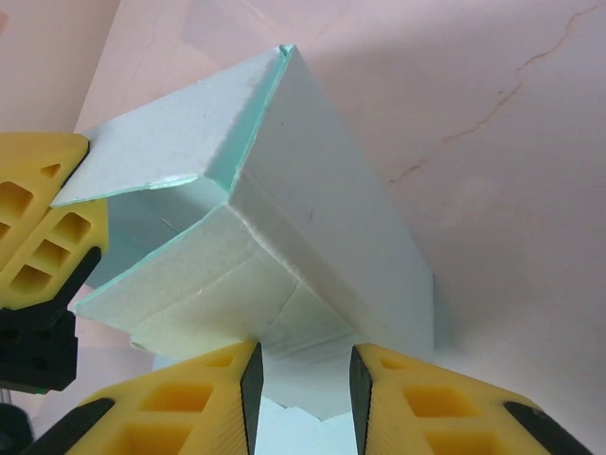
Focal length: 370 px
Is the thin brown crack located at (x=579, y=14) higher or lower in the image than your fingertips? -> In the image, the thin brown crack located at (x=579, y=14) appears higher than the fingertips.
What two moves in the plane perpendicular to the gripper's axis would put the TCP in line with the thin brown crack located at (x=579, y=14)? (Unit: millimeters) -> It's 95 millimeters right and 81 millimeters up in the gripper's frame.
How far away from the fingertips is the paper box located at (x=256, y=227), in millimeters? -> 44 millimeters from the fingertips.
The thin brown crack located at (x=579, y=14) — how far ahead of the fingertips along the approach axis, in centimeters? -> 8.0 centimeters or so.
